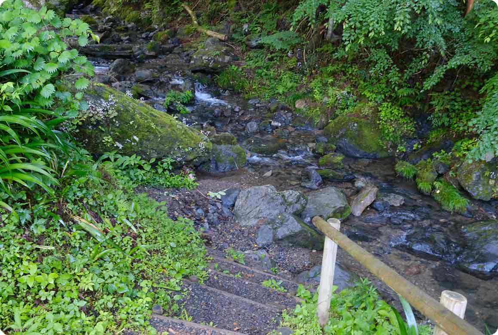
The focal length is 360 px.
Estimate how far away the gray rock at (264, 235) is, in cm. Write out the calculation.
Edges: (264, 224), (264, 246)
Actual size ≈ 34.1 cm
Size in pixels = 246 − 224 = 22 px
Depth = focal length × actual size ÷ size in pixels = 360 × 34.1 ÷ 22 = 558.0 cm
